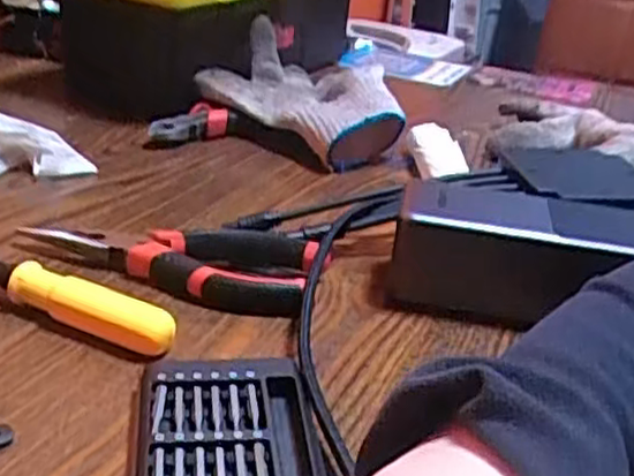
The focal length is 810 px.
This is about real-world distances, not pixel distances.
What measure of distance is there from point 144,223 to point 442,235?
0.572 ft

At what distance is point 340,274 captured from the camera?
43.3 centimetres

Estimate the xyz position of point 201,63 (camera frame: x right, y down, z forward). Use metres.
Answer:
(-0.087, -0.131, 0.608)

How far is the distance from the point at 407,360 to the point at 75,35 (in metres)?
0.434

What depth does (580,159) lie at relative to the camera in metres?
0.494

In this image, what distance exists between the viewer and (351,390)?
1.136 feet

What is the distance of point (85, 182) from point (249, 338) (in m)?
0.192

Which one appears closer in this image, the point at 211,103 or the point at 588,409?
the point at 588,409

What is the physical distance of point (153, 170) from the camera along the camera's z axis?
1.722 feet

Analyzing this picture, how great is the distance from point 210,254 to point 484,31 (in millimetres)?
1016

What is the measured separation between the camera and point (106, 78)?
0.694 m

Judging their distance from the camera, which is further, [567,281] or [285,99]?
[285,99]

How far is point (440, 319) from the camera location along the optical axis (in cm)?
39.6

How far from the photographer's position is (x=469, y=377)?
23.3cm

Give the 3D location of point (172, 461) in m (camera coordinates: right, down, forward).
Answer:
(-0.050, 0.077, 0.280)

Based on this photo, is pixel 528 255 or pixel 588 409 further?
pixel 528 255

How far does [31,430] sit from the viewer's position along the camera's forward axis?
305 millimetres

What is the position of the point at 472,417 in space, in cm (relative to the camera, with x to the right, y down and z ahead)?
(4.3, 5.0, 22.7)

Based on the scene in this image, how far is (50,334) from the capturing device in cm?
36.1

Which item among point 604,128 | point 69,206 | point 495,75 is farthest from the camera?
point 495,75

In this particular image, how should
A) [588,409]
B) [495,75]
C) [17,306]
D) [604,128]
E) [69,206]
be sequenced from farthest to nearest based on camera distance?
[495,75] → [604,128] → [69,206] → [17,306] → [588,409]

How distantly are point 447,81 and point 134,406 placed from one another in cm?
53.1

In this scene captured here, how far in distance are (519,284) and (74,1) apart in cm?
41.0
